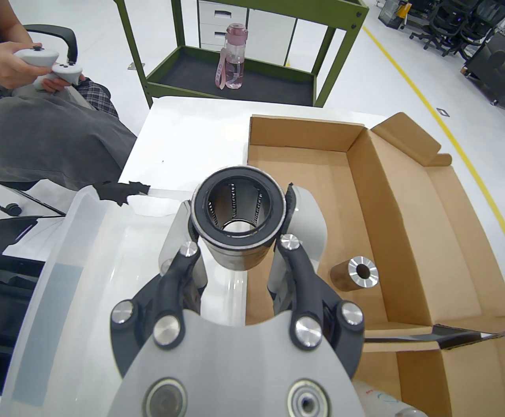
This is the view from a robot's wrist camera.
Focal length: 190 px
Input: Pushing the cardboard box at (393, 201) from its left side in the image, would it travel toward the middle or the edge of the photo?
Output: the edge
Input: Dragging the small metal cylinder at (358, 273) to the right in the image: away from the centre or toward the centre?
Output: away from the centre
